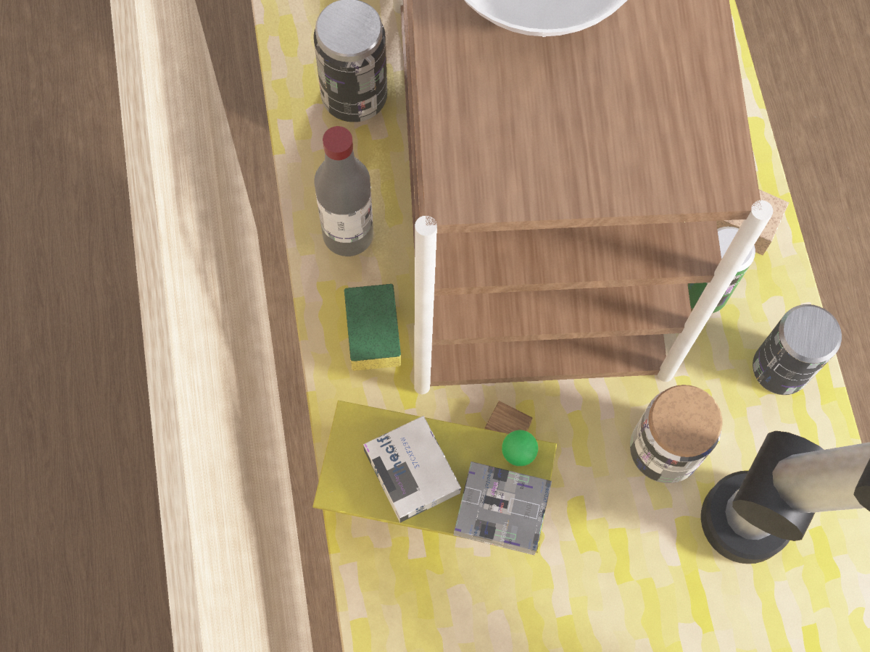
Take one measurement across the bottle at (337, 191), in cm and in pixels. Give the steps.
True size ≈ 5.7 cm
Endpoints: (316, 194), (369, 188)
Apparent size = √((369 - 316)² + (194 - 188)²) = 53 px
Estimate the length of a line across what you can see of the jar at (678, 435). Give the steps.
True size ≈ 7.9 cm
Endpoints: (646, 409), (705, 458)
Apparent size = √((705 - 646)² + (458 - 409)²) = 77 px
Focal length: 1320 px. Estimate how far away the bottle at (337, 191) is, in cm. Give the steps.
Depth = focal length · true size / apparent size = 1320 · 5.7 / 53 = 142.0 cm
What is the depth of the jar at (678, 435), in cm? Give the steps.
Depth = focal length · true size / apparent size = 1320 · 7.9 / 77 = 135.4 cm
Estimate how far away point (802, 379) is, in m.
1.422
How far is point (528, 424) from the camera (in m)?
1.435
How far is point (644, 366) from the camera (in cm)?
147.2
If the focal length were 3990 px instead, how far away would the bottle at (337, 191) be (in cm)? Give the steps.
Depth = focal length · true size / apparent size = 3990 · 5.7 / 53 = 429.1 cm
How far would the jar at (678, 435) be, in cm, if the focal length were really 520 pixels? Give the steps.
Depth = focal length · true size / apparent size = 520 · 7.9 / 77 = 53.4 cm
